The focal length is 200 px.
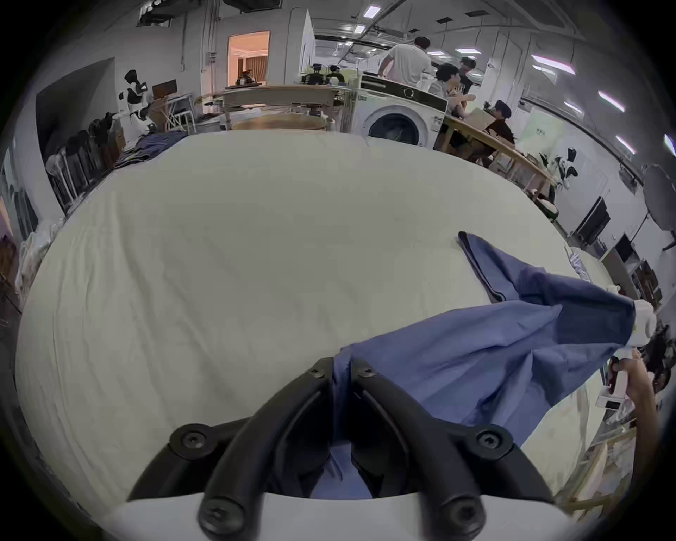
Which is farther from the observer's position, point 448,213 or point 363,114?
point 363,114

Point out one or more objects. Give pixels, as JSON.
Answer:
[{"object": "shirt", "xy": [476, 359]}]

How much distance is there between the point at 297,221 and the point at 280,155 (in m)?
0.28

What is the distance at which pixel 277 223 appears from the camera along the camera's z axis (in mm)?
263

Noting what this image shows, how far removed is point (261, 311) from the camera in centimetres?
18.3

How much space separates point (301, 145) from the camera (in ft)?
1.61

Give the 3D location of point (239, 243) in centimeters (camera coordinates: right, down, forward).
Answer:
(-12.3, -3.5, 23.1)

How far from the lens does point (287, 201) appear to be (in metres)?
0.30

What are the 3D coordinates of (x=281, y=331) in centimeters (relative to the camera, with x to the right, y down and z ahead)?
(-5.2, 5.6, 17.4)

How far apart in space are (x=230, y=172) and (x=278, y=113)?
168.5 centimetres

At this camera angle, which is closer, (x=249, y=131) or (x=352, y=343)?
(x=352, y=343)

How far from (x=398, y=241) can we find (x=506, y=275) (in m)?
0.20

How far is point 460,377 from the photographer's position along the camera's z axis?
133 mm

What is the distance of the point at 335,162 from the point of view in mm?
431

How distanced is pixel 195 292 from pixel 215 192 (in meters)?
0.21

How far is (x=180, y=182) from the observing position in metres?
0.31

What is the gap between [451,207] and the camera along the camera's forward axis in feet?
1.25

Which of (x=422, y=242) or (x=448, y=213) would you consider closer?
(x=422, y=242)
